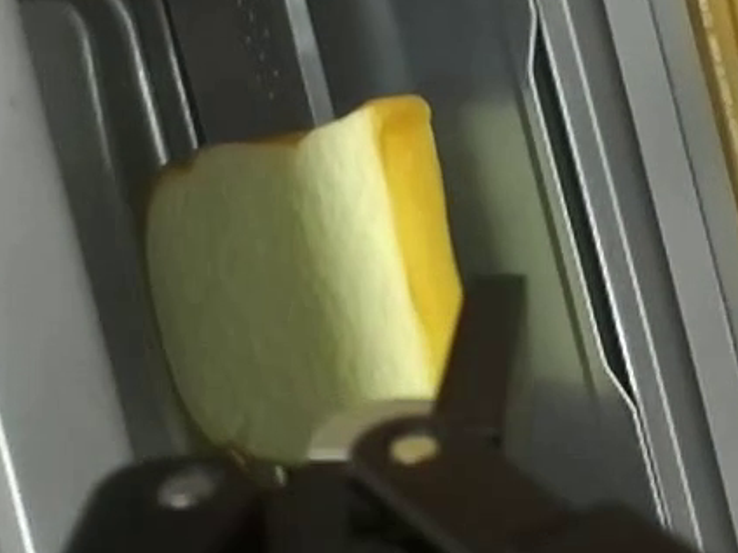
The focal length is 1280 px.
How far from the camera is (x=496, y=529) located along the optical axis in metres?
0.103

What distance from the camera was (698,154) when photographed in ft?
1.102

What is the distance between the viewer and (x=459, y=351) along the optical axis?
0.450ft

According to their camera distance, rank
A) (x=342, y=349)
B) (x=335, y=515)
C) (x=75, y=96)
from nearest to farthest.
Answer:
(x=335, y=515), (x=342, y=349), (x=75, y=96)

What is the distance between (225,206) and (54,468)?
0.589 ft

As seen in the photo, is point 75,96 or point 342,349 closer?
point 342,349

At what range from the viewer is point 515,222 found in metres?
0.411

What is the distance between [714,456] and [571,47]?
0.128m

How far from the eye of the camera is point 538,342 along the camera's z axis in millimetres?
419

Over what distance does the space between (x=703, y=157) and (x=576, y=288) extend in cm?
7.3

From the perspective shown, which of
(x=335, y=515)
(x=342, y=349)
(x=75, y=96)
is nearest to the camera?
(x=335, y=515)

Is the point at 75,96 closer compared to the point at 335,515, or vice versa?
the point at 335,515

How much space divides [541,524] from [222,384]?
38.0cm

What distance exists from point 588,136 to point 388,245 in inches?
2.98

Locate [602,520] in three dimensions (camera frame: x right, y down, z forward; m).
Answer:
(0.018, 0.019, 0.098)

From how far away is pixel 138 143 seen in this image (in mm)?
518

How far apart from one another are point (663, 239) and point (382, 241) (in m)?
0.088

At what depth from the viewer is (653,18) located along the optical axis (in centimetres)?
33.4

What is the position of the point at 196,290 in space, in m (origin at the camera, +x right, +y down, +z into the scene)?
(-0.058, 0.004, 0.474)

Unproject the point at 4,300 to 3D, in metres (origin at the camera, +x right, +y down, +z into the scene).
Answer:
(-0.069, 0.004, 0.274)

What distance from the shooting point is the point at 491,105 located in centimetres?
40.8

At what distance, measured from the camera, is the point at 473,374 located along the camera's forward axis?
13.3cm
